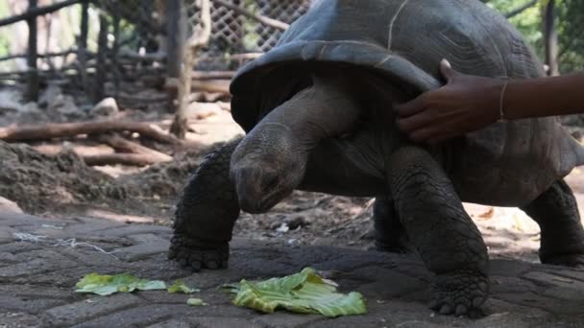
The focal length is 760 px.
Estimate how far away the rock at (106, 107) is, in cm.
885.9
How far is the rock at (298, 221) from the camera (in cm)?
502.3
